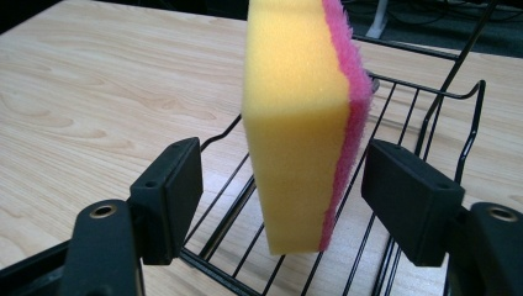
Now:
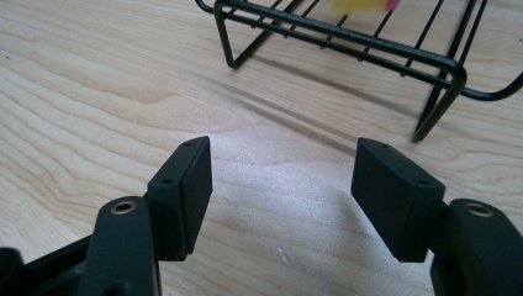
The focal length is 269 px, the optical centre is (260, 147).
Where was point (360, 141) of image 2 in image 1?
on the gripper
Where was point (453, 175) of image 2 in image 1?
out of view
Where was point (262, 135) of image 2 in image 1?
out of view
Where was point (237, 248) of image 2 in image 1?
out of view
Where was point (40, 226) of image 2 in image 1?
out of view
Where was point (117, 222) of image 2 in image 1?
on the gripper
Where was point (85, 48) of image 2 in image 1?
[65, 228]
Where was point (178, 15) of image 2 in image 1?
hidden
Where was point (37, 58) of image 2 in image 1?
[20, 241]
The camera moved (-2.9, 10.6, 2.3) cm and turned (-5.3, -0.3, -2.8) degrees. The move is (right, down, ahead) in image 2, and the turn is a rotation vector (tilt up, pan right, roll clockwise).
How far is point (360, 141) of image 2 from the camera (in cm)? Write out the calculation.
Match in image 1: it moves with the camera, so can't triangulate
Estimated depth ≈ 9.4 cm
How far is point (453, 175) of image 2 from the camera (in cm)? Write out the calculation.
Match in image 1: out of view, so can't triangulate
Estimated depth ≈ 11.5 cm
